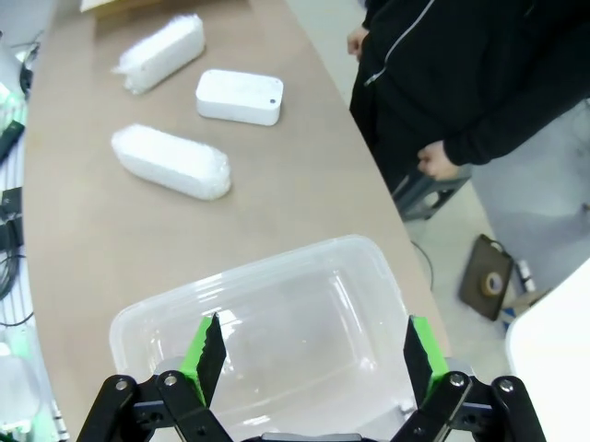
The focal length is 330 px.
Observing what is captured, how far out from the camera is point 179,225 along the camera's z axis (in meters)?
0.46

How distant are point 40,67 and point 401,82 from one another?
0.77 metres

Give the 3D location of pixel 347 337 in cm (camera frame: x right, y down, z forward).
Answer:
(7.3, 15.5, 45.3)

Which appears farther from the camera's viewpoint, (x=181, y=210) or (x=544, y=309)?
(x=544, y=309)

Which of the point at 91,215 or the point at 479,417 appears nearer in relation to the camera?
the point at 479,417

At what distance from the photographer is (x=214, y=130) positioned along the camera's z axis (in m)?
0.52

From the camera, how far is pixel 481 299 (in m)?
1.46

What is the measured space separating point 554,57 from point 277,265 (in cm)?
49.9

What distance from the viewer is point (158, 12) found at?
59.6cm

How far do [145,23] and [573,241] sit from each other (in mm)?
2635

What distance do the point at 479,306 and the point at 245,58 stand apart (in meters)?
1.50

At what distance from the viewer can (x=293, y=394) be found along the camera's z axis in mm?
417

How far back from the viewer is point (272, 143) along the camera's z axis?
527 mm

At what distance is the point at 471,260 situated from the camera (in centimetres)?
151.2

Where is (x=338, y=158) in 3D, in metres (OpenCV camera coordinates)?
(0.071, -0.113, 0.536)

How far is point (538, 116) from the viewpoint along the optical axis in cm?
41.9

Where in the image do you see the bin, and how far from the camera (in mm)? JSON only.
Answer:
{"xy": [286, 322], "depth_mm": 448}

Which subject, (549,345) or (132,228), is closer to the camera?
(132,228)
